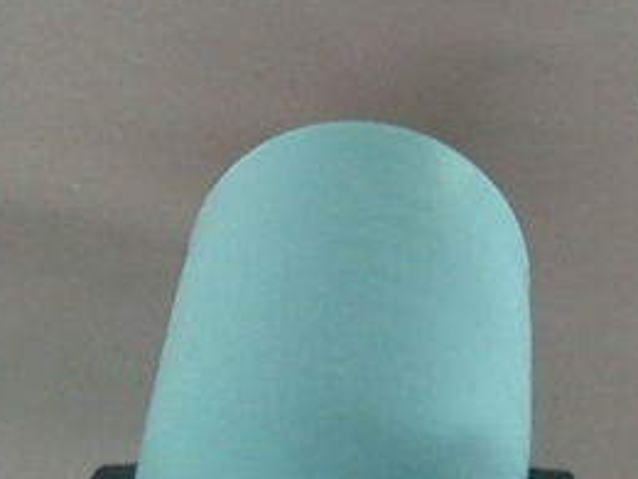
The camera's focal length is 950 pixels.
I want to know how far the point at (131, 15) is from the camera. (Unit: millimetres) 368 millimetres or so.
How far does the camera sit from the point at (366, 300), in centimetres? 14.5 centimetres from the camera.
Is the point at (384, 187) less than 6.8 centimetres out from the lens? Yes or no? no
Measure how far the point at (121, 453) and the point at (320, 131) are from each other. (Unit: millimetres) They're about 321 millimetres apart.
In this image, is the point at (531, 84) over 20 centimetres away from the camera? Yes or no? yes
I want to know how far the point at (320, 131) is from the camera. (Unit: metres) Looks like 0.181 metres.
